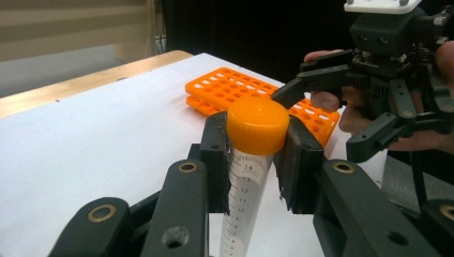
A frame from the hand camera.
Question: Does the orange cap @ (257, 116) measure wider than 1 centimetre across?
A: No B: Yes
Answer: B

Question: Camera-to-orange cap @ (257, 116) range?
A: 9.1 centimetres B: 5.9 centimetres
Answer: A

